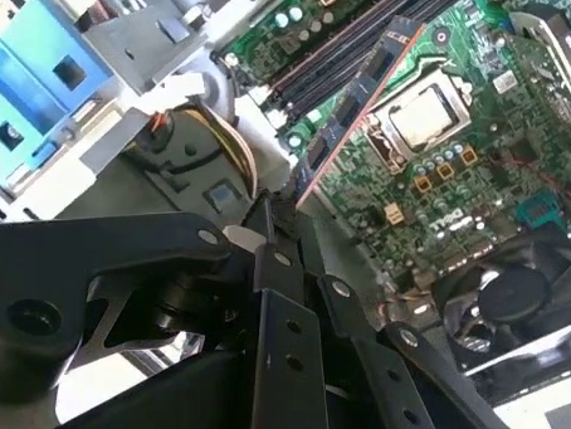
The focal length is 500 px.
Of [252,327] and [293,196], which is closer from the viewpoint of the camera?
[252,327]

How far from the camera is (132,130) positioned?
0.290 metres

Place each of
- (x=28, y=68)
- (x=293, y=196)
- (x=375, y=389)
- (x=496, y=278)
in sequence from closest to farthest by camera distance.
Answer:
(x=375, y=389)
(x=293, y=196)
(x=28, y=68)
(x=496, y=278)

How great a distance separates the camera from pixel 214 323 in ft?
0.358

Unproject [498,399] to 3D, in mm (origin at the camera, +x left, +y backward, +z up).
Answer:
(-120, -278, -104)

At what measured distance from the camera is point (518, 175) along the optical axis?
378mm

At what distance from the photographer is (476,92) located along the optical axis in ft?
1.152

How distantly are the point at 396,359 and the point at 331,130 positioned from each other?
0.096m

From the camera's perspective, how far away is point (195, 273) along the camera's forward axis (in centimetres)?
10.1

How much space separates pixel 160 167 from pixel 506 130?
0.258 meters

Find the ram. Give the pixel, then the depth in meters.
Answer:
[352,117], 0.168 meters

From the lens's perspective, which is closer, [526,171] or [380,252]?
[526,171]

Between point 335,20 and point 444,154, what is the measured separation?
121 mm

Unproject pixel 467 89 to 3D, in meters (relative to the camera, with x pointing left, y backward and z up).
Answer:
(-0.122, -0.346, 0.083)

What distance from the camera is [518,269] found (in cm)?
32.3

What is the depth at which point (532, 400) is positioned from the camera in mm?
270

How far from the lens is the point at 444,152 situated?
14.37 inches

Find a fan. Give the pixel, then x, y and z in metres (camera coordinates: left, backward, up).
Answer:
(517, 306), at (-0.139, -0.300, -0.055)

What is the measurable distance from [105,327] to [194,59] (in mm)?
298
